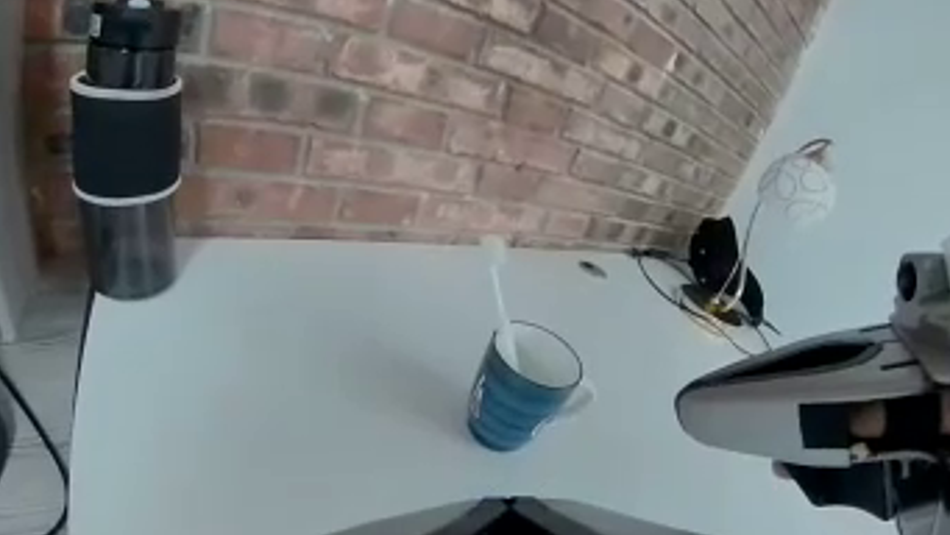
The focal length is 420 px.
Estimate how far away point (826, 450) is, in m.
0.132
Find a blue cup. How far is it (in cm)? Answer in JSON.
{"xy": [519, 397], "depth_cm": 30.3}
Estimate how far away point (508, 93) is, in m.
0.540
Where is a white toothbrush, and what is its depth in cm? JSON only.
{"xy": [505, 338], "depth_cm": 32.2}
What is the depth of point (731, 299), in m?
0.822
